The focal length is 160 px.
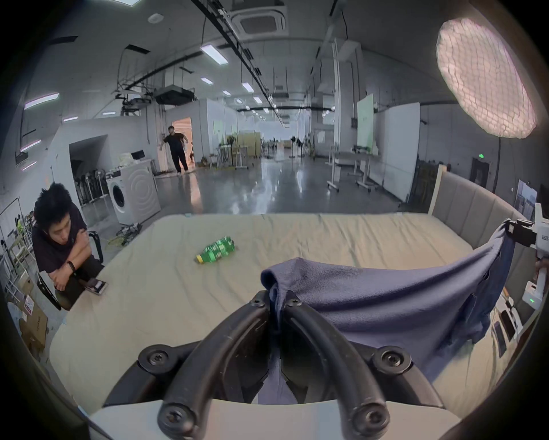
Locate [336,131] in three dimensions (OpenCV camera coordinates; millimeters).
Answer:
(2223, -3234, 5073)

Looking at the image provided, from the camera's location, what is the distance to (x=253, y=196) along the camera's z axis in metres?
2.745

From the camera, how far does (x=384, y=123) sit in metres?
2.630

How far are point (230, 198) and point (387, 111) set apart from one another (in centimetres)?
371.8

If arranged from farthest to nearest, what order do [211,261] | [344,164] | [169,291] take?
1. [344,164]
2. [211,261]
3. [169,291]

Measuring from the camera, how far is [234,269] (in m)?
0.543

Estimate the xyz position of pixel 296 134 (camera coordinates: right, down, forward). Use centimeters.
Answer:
(90.7, -359.3, 618.6)

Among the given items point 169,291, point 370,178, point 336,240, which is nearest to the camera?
point 169,291

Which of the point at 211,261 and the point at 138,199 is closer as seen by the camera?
the point at 211,261

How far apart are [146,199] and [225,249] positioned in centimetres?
215.6

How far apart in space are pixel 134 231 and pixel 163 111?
666.5cm

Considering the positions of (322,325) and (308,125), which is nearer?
(322,325)

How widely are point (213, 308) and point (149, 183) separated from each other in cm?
240.6

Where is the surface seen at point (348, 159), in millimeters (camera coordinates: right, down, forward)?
(1393, -1168, 2756)

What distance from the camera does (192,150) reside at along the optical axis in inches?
236.09

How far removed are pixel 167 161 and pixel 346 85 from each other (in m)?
7.645

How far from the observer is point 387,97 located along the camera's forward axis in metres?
4.442

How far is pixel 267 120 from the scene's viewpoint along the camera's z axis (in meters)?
6.076

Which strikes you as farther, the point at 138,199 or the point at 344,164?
the point at 344,164

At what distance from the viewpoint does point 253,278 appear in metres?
0.509

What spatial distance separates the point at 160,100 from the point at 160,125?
1.191 m

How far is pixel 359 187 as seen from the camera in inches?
124.85

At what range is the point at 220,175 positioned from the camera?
445.7 centimetres
